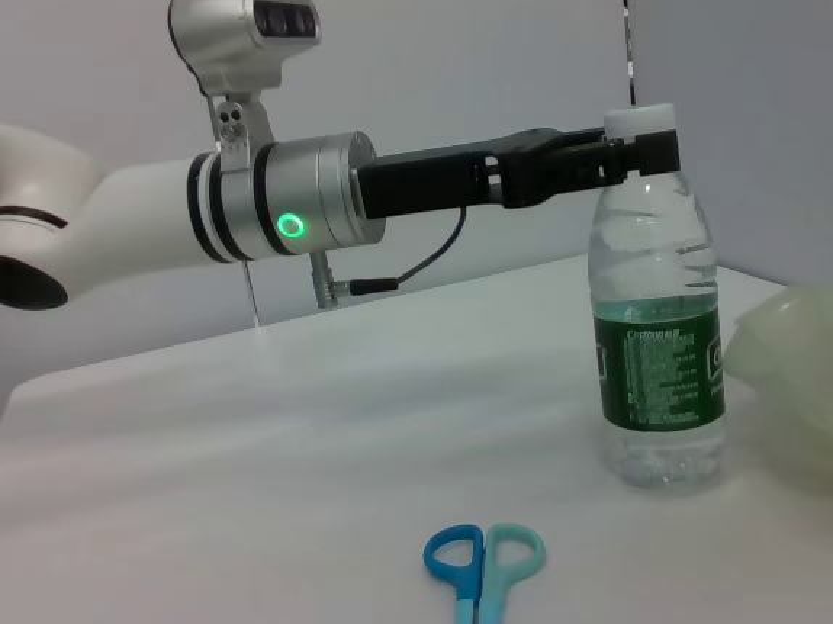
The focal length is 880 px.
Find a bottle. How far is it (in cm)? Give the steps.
Position in the image: (649, 260)
Edge pixels: (646, 175), (664, 487)
Size in the image = √((664 − 646)² + (487 − 175)²) = 313 px
Actual size ≈ 14.8 cm
Distance from the camera = focal length × actual size / size in the image = 880 × 14.8 / 313 = 41.6 cm
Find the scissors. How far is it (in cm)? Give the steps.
Position in the image: (482, 584)
Edge pixels: (431, 573), (533, 573)
Size in the image = 533 − 431 = 102 px
Actual size ≈ 4.3 cm
Distance from the camera = focal length × actual size / size in the image = 880 × 4.3 / 102 = 37.1 cm
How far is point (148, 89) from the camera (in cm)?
74.8
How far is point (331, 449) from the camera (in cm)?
51.3
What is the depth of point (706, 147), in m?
0.794
